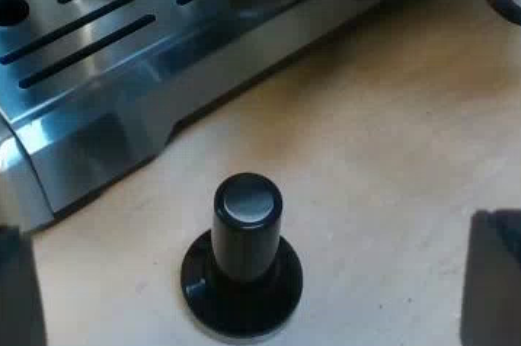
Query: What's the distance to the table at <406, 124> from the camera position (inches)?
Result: Its depth is about 16.4 in.
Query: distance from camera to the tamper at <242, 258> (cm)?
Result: Its depth is about 32.0 cm.
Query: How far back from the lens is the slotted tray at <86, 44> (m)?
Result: Depth: 0.366 m.
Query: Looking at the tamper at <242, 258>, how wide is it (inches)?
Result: Approximately 1.8 in.
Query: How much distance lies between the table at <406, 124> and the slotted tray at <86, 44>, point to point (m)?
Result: approx 0.156 m
